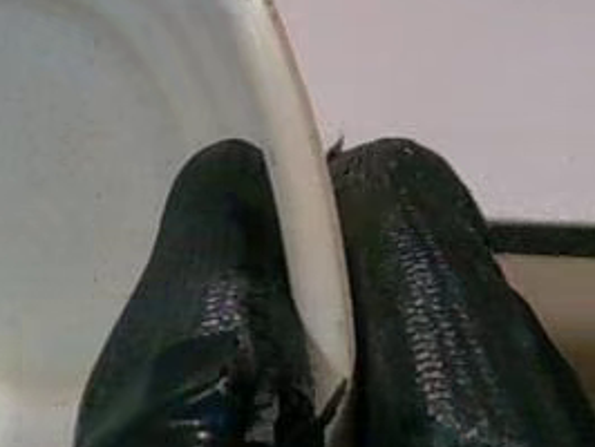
Depth reading at the spot at (43, 253)? -> Close to 132 millimetres.
Depth of the spot at (83, 287) from the viewer? -> Roughly 130 millimetres from the viewpoint.
What distance separates the spot at (110, 374) from the spot at (43, 253)? -> 70 millimetres
need distance the spot at (235, 1) to the spot at (83, 287) -> approx 73 millimetres
Need the farther of the spot at (32, 390) and the spot at (439, 246) from the camera. -> My answer is the spot at (32, 390).
What's the 3D distance the spot at (439, 246) to the spot at (32, 390)? -> Roughly 90 millimetres.
Estimate depth: the spot at (110, 374). -> Depth: 67 millimetres.
the depth at the spot at (235, 1)? -> It's roughly 66 millimetres from the lens.
